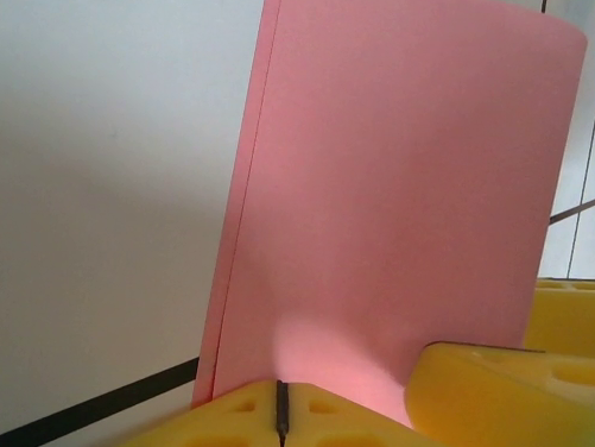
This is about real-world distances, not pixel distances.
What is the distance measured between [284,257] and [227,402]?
0.091 feet

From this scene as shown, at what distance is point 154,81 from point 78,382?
0.043m

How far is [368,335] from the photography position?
0.107 m

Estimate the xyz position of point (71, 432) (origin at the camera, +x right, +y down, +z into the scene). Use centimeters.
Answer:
(-3.2, 2.9, 6.4)

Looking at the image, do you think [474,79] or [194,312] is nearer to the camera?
[194,312]

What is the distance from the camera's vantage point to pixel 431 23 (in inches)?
3.96

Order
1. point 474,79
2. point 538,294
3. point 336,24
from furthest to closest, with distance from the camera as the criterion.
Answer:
point 538,294, point 474,79, point 336,24

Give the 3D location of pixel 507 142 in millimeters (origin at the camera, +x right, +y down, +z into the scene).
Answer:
(50, -20, 115)

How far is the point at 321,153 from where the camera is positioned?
0.090 m

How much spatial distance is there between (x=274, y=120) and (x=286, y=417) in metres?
0.049

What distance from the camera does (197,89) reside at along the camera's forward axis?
0.228ft

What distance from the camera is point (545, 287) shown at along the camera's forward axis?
145mm

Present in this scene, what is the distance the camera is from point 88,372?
0.064m

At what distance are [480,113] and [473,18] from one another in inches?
0.82

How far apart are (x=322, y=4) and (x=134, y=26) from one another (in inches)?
1.45

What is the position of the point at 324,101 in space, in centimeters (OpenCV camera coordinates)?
(0.5, -2.3, 8.8)

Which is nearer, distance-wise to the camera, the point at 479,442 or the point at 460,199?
the point at 479,442

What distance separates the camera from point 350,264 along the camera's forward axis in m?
0.100

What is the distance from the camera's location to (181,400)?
0.077 metres

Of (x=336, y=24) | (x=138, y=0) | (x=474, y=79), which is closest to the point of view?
(x=138, y=0)

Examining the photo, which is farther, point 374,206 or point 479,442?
point 374,206

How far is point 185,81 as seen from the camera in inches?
2.67

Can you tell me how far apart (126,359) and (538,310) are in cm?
11.9
